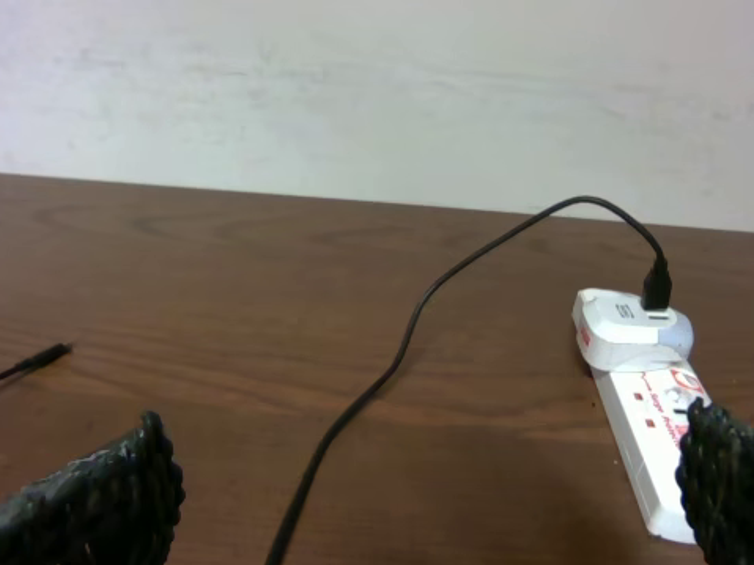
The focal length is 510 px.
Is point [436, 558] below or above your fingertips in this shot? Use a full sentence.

Point [436, 558] appears below the fingertips in the shot.

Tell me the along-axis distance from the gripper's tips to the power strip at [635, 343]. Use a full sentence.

The gripper's remaining advance to be level with the power strip at [635, 343] is 207 mm.

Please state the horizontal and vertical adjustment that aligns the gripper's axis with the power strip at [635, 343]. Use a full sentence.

To line the gripper up with the power strip at [635, 343] in its own frame, it should move 136 mm to the right and 100 mm down.

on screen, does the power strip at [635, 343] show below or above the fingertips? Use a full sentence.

In the picture, the power strip at [635, 343] is above the fingertips.

